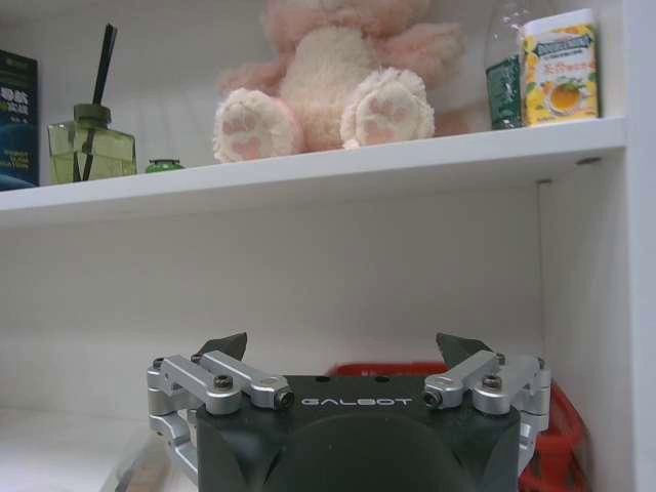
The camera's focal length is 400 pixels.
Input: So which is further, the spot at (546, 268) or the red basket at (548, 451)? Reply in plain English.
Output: In this photo, of the spot at (546, 268) and the red basket at (548, 451), the more distant one is the spot at (546, 268).
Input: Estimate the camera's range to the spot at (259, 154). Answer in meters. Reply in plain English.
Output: From the viewpoint of this photo, the spot at (259, 154) is 0.329 meters away.
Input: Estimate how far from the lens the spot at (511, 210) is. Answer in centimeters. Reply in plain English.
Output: Along the camera's viewing axis, the spot at (511, 210) is 47.3 centimeters out.
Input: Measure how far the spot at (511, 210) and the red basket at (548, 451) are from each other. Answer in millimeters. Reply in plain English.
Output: The Euclidean distance from the spot at (511, 210) to the red basket at (548, 451) measures 264 millimeters.
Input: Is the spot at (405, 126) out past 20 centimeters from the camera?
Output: yes
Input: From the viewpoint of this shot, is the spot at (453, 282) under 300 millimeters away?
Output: no
